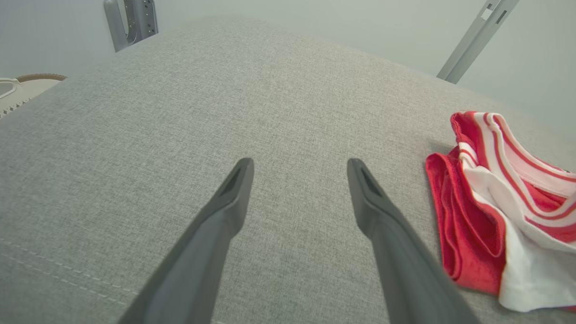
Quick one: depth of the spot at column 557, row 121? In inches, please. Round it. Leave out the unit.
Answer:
27
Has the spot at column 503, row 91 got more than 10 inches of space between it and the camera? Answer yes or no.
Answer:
Yes
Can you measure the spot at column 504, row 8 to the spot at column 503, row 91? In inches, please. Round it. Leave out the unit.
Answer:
10
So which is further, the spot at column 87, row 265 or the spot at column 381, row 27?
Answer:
spot at column 381, row 27
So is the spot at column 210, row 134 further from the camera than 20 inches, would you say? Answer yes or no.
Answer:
No
